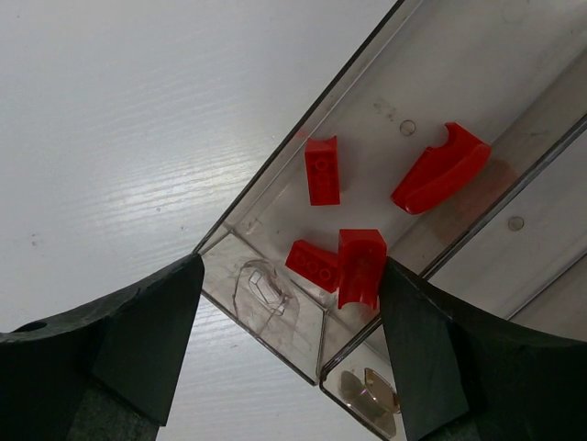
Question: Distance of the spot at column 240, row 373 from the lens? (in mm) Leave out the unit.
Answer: 235

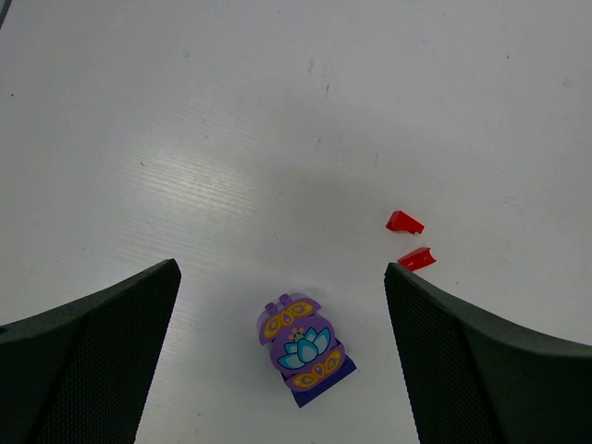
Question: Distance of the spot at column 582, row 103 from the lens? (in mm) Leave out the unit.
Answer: 429

